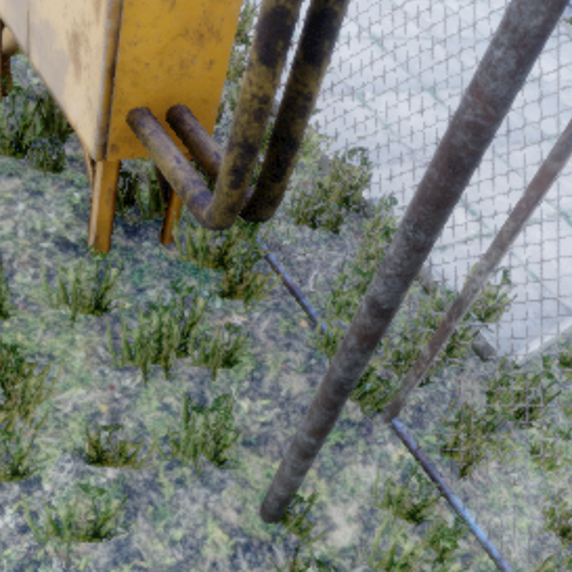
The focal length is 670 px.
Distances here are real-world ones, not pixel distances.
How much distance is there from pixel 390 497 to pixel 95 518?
1.34 metres

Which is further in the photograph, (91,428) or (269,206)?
(91,428)

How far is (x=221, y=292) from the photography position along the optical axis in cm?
400

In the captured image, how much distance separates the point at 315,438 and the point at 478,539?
1.30m

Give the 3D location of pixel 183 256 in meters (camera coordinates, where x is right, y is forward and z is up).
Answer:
(-0.59, 4.18, 0.18)

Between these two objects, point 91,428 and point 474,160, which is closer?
point 474,160

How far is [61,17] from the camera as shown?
3.35 meters

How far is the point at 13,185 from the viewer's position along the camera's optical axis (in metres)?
4.30

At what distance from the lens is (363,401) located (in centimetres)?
369

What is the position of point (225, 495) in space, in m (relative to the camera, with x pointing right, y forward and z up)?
(-0.26, 3.22, -0.98)

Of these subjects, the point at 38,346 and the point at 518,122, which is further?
the point at 518,122

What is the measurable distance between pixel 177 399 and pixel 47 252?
118cm

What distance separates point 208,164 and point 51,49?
107 cm

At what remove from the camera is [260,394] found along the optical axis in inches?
144

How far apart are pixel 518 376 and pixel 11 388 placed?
267cm

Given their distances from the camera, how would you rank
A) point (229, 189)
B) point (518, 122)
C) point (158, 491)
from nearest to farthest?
point (229, 189)
point (158, 491)
point (518, 122)

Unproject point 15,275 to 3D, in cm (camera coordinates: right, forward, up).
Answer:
(-140, 383, 6)

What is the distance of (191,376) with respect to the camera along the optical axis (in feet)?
12.0

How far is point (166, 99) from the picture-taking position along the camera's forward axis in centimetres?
339

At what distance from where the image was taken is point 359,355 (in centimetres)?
229

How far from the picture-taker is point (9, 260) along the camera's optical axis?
12.7 feet

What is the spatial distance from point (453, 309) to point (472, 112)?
1.61 metres

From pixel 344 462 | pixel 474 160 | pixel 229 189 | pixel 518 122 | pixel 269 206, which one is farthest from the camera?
pixel 518 122
